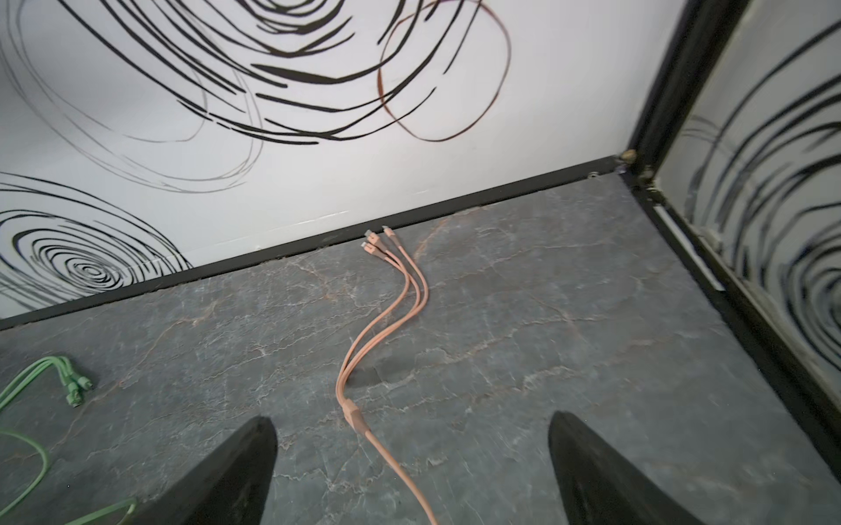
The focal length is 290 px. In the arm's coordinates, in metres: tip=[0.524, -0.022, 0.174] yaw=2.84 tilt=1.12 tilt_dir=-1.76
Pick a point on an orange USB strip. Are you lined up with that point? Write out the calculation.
Orange USB strip: pixel (375, 246)
Where the gripper would land, going straight down: (459, 463)
Gap right in the image ≈ -0.075 m
Gap up in the image ≈ 0.201 m
Image right, in the arm's axes = (cos(yaw), sin(yaw)) = (cos(2.84), sin(2.84)) = (-0.955, 0.297)
Image up, in the arm's axes = (-sin(yaw), cos(yaw)) = (-0.297, -0.955)
Move = gap right × image right + gap up × image up = -0.075 × (-0.955, 0.297) + 0.201 × (-0.297, -0.955) = (0.012, -0.214) m
Target = tip + move = (0.524, -0.022) + (0.012, -0.214) = (0.536, -0.236) m
Length of the move = √(0.012² + (-0.214)²) = 0.214 m
Lined up (within 0.02 m)? 0.214 ≥ 0.02, so no
